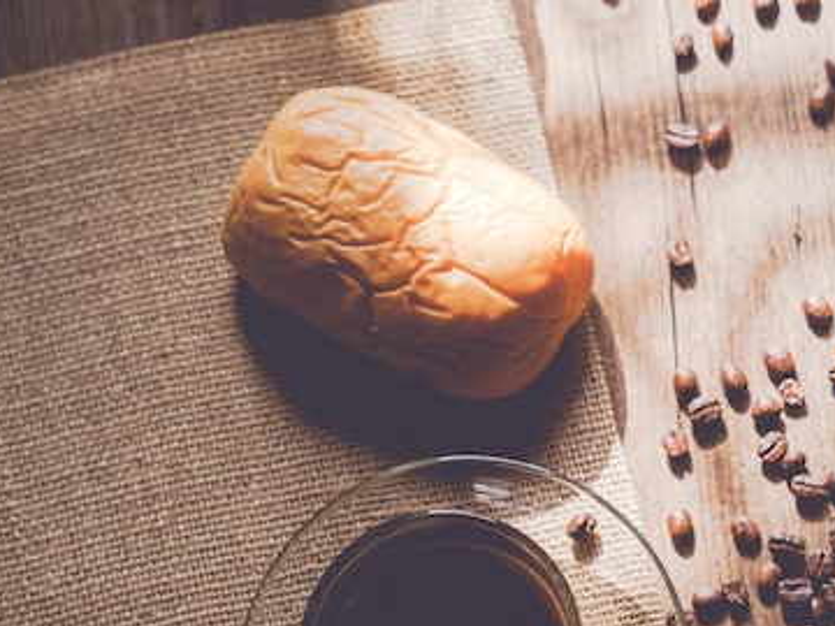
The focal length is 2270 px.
The distance between the lens and the bread roll is 70.3 cm.
The camera depth at the surface at (574,258) is 71.7 cm.
The camera is separated from the surface at (82,246) by 75.4 cm.
From the lens, the surface at (402,209) is about 70.3 cm away.
The image puts the surface at (708,358) at a depth of 74.7 cm.
